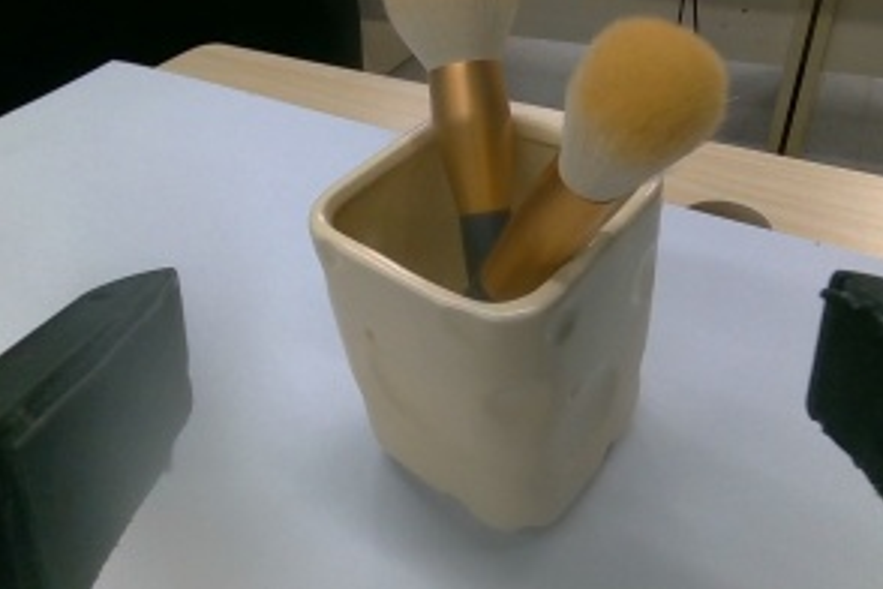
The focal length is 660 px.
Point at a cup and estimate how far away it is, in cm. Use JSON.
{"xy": [497, 380], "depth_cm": 16.0}
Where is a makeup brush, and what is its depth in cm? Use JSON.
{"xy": [644, 109], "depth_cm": 12.0}
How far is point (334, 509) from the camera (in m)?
0.233
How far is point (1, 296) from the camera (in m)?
0.352
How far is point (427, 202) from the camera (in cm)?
22.5
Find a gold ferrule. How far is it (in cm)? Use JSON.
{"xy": [467, 82], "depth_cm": 19.3}
